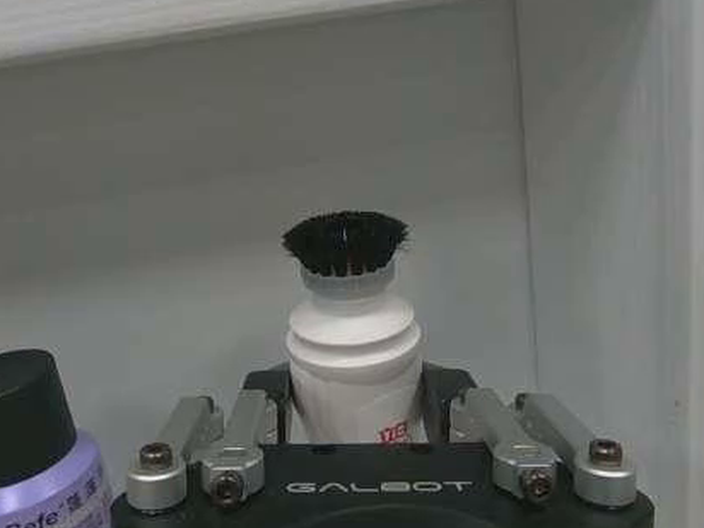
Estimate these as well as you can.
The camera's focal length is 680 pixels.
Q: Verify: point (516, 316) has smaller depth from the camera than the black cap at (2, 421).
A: no
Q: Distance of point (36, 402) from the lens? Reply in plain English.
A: Point (36, 402) sits 189 mm from the camera.
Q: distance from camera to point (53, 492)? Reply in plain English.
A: The z-distance from the camera to point (53, 492) is 190 mm.
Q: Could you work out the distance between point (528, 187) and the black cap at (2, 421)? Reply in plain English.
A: The 3D distance between point (528, 187) and the black cap at (2, 421) comes to 216 mm.
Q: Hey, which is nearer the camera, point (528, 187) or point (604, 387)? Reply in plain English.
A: From the camera's viewpoint, the closer of point (528, 187) and point (604, 387) is point (604, 387).
